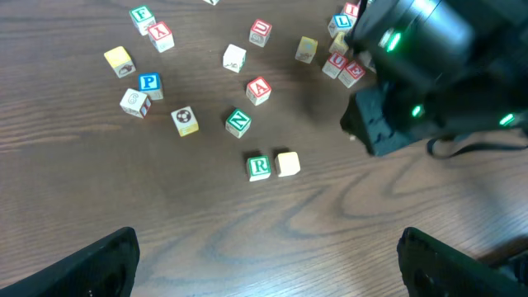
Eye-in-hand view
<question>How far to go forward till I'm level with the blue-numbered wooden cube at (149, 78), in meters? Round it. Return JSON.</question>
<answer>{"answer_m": 0.34}</answer>
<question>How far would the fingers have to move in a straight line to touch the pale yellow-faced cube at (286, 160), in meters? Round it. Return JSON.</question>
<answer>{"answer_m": 0.31}</answer>
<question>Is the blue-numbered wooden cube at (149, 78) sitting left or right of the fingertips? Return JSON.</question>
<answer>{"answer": "left"}</answer>
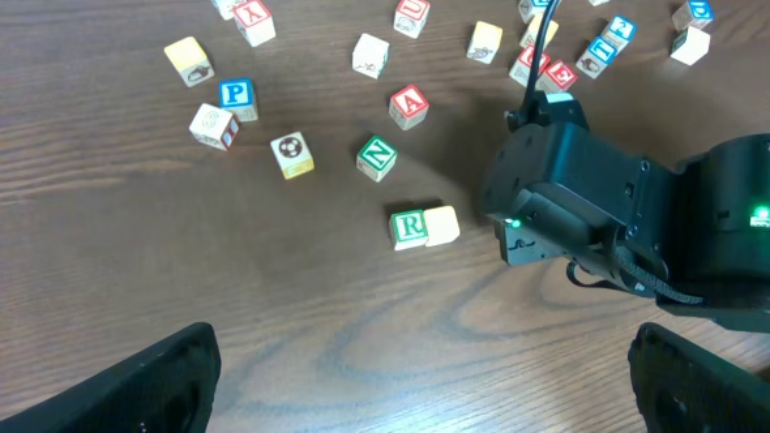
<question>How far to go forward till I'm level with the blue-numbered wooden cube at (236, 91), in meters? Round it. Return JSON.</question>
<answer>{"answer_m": 0.34}</answer>
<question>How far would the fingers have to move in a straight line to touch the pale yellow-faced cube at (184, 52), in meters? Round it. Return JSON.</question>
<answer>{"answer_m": 0.42}</answer>
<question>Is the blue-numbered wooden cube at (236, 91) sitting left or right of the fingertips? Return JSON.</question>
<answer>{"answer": "left"}</answer>
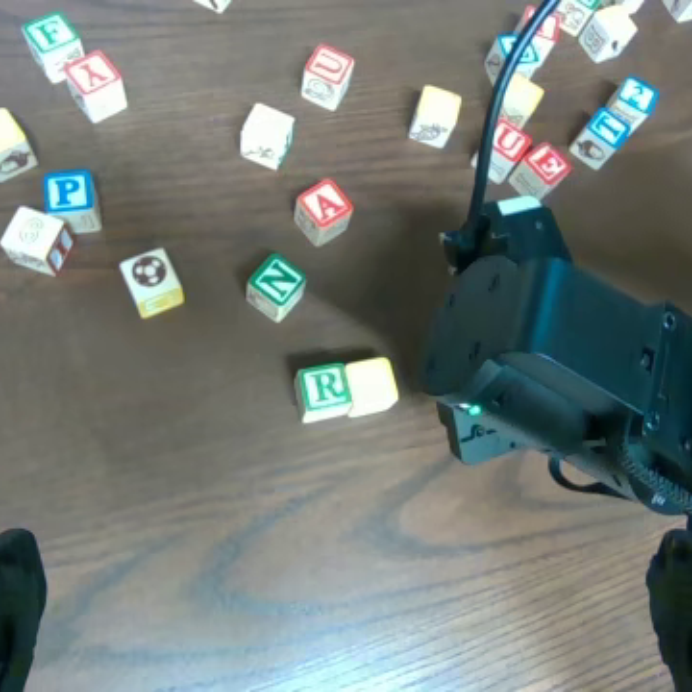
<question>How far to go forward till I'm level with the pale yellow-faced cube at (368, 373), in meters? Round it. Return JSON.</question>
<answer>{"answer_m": 0.28}</answer>
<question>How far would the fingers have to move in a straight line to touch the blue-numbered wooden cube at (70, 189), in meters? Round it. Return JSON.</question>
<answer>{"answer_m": 0.38}</answer>
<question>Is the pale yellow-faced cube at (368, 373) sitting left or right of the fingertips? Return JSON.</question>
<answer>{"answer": "right"}</answer>
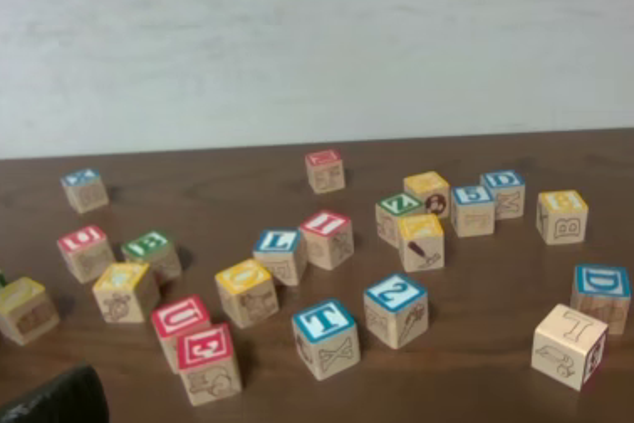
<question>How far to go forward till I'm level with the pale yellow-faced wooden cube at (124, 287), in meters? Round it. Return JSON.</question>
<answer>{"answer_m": 0.24}</answer>
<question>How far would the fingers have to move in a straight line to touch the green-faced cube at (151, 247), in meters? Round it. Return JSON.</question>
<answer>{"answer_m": 0.35}</answer>
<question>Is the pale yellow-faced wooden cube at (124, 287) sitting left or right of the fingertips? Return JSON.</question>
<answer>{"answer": "left"}</answer>
